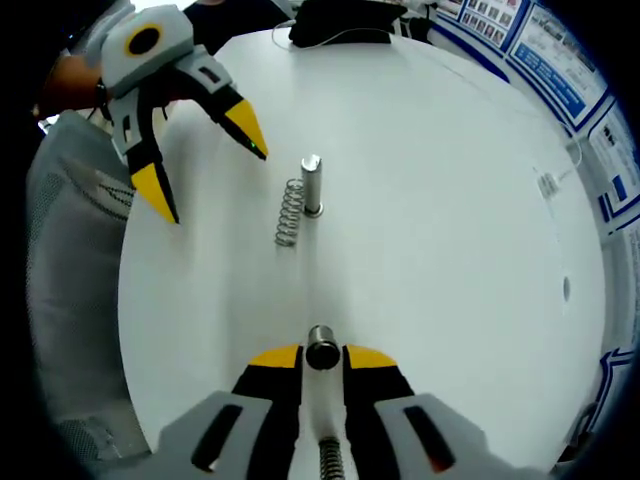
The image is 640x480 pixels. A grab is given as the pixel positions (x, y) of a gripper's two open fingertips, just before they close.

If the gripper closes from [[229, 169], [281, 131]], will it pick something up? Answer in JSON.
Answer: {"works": false, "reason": "misses"}

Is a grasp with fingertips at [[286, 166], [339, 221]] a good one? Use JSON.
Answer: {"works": true}

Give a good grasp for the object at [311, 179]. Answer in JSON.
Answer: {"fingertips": [[289, 174], [321, 218]]}

